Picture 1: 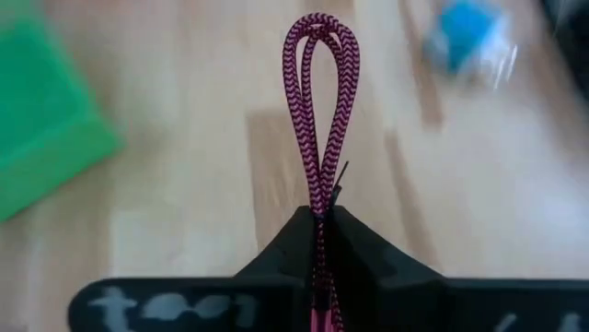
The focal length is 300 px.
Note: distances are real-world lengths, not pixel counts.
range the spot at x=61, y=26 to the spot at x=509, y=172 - 34.6 centimeters
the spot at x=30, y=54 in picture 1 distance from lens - 21.3 centimeters
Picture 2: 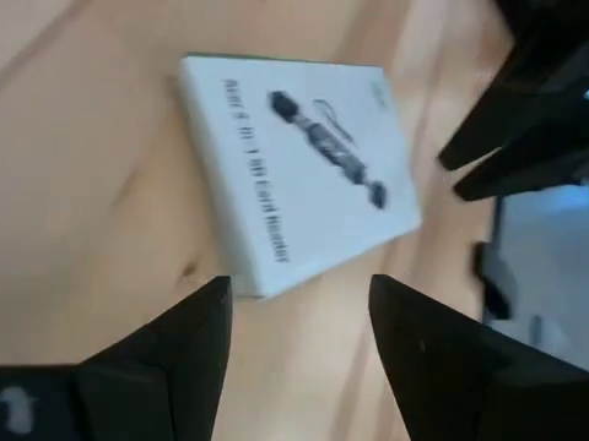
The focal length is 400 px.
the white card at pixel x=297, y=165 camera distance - 15.5 centimeters
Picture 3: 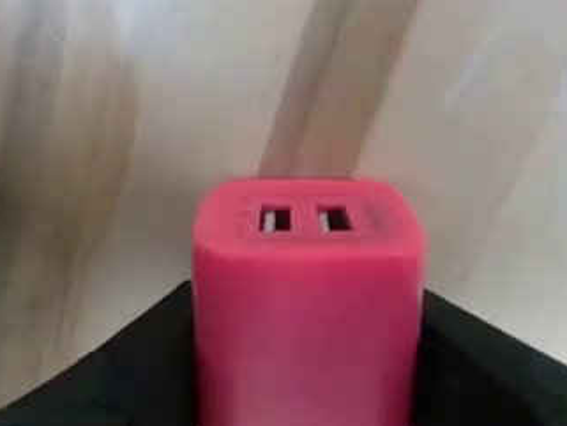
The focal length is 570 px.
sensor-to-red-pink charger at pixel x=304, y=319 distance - 8.0 centimeters
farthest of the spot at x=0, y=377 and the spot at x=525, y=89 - the spot at x=0, y=377
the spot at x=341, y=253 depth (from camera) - 7.8 centimeters
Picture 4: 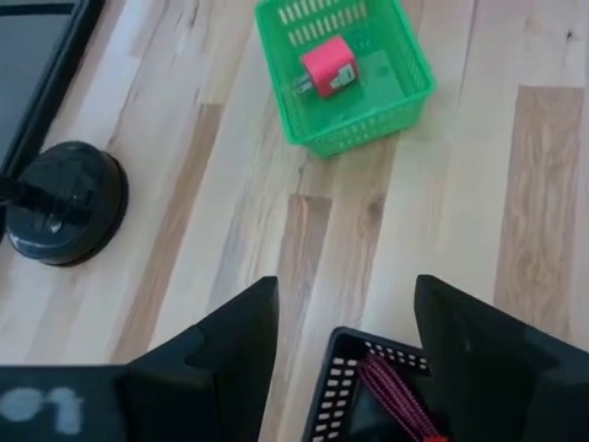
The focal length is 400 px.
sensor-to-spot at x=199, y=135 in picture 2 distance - 13.8 centimeters
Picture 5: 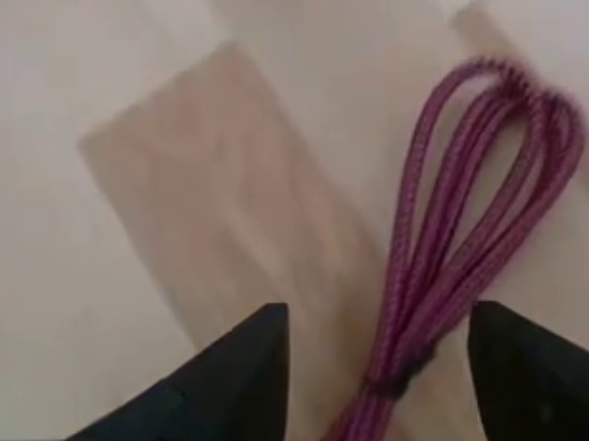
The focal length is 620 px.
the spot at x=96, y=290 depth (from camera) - 14.3 centimeters
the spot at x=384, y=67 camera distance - 14.5 centimeters
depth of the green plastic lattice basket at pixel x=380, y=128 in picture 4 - 31.5 centimeters
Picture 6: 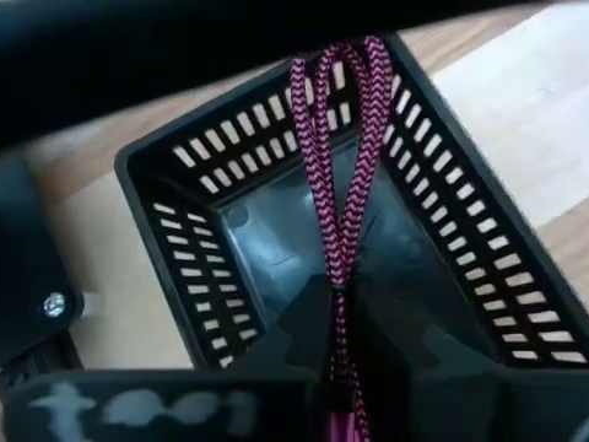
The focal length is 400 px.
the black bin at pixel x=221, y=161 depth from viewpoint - 16.8 centimeters
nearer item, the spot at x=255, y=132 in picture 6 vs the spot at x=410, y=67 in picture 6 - the spot at x=410, y=67 in picture 6
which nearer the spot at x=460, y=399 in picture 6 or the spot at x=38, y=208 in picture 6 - the spot at x=460, y=399 in picture 6
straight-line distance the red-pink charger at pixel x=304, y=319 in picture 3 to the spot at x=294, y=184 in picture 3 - 2.9 centimeters
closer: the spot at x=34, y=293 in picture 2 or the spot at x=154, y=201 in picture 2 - the spot at x=34, y=293 in picture 2
